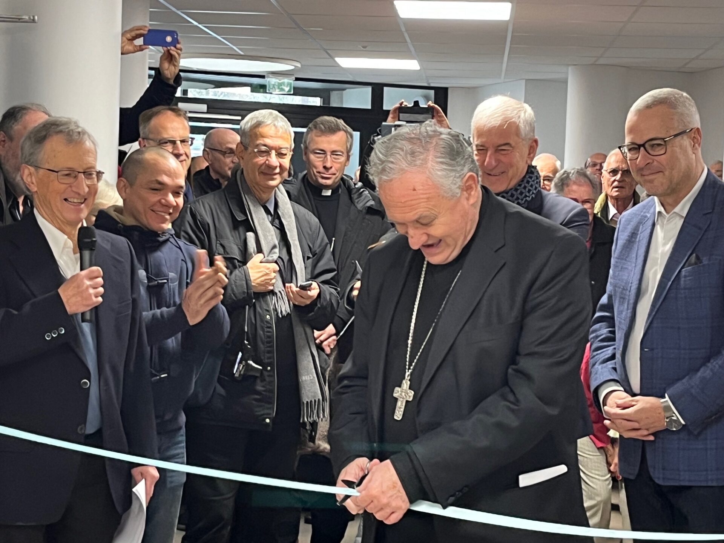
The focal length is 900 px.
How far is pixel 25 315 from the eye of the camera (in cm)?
177

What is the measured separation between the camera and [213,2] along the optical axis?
623 centimetres

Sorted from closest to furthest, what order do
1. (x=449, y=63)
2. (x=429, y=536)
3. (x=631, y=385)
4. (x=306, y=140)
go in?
(x=429, y=536)
(x=631, y=385)
(x=306, y=140)
(x=449, y=63)

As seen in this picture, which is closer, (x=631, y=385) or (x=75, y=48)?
(x=631, y=385)

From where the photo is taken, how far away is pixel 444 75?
974 cm

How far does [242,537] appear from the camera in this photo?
2348 millimetres

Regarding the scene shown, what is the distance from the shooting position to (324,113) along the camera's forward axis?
9.76 metres

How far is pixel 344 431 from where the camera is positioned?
1.64m

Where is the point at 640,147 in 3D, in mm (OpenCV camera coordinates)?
(593, -265, 1910)

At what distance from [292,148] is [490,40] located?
17.3 ft

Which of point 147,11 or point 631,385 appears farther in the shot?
point 147,11

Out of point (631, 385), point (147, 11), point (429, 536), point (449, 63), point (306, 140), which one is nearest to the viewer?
point (429, 536)

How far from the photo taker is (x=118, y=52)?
273 cm

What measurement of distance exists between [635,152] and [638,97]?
6.90 metres

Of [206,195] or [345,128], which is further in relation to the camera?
[345,128]

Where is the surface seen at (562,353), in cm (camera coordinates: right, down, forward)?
(34, 14, 151)

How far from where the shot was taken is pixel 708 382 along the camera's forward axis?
1.79 metres

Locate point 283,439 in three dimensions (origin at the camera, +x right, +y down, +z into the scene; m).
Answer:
(-0.20, 0.43, 2.30)

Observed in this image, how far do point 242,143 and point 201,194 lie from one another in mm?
199

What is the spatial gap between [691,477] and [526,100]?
8.46 m

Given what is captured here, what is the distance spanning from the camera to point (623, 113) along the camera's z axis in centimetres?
828

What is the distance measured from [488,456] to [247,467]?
957 millimetres

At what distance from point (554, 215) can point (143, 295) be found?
0.98 m
